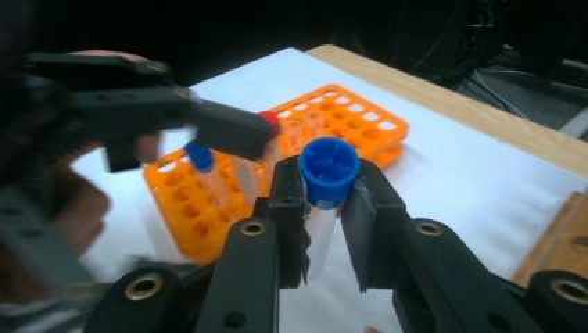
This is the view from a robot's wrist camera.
Is the surface at (314, 99) nearer the camera than the surface at (585, 133) is? Reply YES or NO.
YES
Which is the closer of the two, the surface at (115, 194) or the surface at (494, 262)?
surface at (494, 262)
Is distance camera to the surface at (239, 93) smaller than 30 cm? Reply YES or NO.
NO
Estimate, in the real 3D scene, the distance from the surface at (239, 93) to the surface at (314, 99). Use cm. Roughly is fine. Just the number.
16
Is it the case that the surface at (255, 86) lies farther from the camera than the surface at (39, 129)? Reply YES or NO.
YES
Distance between the surface at (115, 194) and the surface at (255, 86) please
Use cm. Roughly is fine. Just the number.
26
